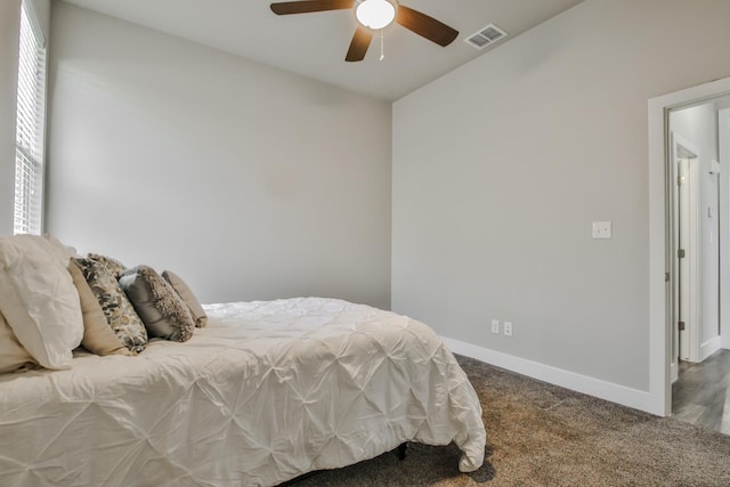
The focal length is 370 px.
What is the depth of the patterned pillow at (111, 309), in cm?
143.3
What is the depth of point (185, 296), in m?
2.006
